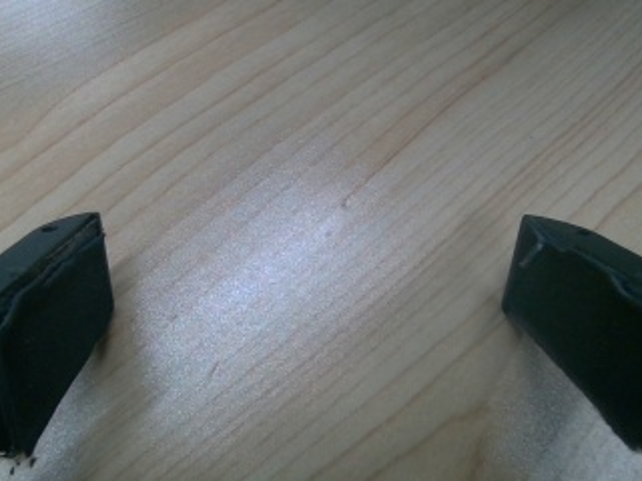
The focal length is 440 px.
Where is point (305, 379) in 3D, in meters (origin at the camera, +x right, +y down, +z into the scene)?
(-0.003, 0.030, 0.093)

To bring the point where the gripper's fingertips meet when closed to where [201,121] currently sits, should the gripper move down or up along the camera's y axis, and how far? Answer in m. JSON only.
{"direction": "up", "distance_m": 0.035}

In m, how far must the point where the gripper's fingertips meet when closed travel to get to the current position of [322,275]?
0.011

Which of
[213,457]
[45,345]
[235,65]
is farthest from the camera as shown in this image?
[235,65]

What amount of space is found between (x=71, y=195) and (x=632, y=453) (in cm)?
13.9

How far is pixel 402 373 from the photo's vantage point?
96 millimetres

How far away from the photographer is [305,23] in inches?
5.32

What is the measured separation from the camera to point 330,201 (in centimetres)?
11.1

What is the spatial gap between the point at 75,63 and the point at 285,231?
8.2cm

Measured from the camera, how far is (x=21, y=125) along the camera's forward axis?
0.111 metres

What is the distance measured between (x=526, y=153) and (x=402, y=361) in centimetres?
6.8

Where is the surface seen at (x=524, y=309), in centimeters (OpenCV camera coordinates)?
(4.0, 1.4, 8.9)

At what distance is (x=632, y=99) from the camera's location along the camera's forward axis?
135mm

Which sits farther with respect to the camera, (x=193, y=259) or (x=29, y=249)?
(x=193, y=259)

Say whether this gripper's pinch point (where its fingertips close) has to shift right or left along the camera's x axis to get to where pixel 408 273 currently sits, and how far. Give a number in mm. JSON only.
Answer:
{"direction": "right", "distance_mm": 21}

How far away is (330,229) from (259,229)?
17mm

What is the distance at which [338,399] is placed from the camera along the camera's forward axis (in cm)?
9.3

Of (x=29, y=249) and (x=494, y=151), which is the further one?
(x=494, y=151)

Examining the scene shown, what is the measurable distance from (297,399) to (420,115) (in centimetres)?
8.3

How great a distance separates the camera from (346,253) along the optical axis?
106 millimetres

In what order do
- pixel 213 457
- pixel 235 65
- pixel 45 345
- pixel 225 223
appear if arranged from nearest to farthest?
pixel 45 345
pixel 213 457
pixel 225 223
pixel 235 65

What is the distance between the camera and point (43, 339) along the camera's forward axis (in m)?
0.063

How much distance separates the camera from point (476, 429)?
0.094 meters

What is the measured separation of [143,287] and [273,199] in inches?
1.50

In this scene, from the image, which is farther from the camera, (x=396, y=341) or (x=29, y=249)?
(x=396, y=341)

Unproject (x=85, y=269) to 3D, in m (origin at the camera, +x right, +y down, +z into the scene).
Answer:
(-0.043, 0.005, 0.075)

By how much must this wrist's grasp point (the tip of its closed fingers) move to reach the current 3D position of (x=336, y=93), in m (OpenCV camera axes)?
(0.005, -0.044, 0.013)
